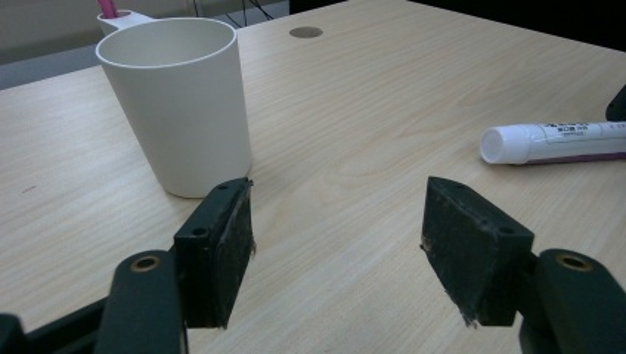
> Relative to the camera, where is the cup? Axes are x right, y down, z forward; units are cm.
(-7.5, -2.0, 18.6)
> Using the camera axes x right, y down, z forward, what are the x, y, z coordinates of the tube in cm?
(17.0, -2.3, 22.3)
